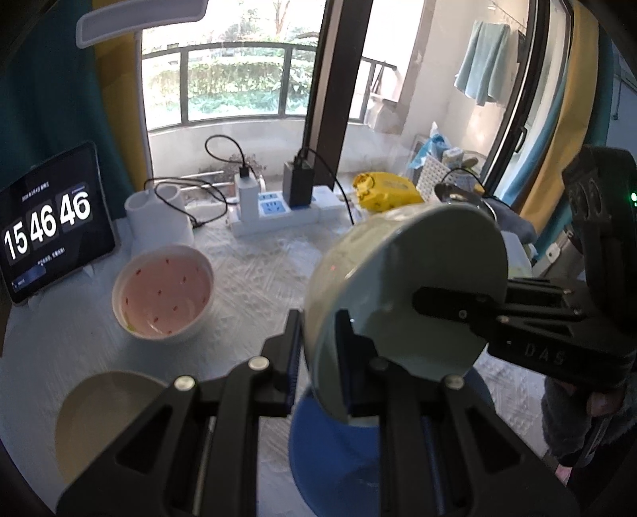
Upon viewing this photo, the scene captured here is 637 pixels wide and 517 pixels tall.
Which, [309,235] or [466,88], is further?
[466,88]

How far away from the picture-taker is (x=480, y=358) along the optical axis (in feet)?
0.829

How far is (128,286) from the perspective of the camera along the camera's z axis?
0.689 feet

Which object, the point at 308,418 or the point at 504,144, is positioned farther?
the point at 504,144

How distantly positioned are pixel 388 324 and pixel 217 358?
0.574 feet

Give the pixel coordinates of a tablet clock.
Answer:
(48, 226)

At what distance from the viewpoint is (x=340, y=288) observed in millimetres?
81

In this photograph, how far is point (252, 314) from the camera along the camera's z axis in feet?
0.877

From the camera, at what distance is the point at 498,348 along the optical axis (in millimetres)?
82

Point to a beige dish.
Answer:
(100, 422)

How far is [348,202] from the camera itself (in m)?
0.433

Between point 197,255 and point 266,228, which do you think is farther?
point 266,228

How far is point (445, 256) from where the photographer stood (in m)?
0.136

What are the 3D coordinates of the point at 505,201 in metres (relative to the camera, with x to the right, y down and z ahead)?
(0.927, -0.273, 0.913)

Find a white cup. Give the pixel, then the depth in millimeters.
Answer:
(159, 218), 286 millimeters

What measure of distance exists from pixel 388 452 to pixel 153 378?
7.81 inches

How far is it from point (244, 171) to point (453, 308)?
0.306 metres

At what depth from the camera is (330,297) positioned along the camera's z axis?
0.083m

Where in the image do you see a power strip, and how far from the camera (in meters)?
(279, 210), 0.372 meters

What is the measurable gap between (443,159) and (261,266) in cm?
38.3

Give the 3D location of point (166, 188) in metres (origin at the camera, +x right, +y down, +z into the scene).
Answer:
(-0.221, -0.100, 0.300)
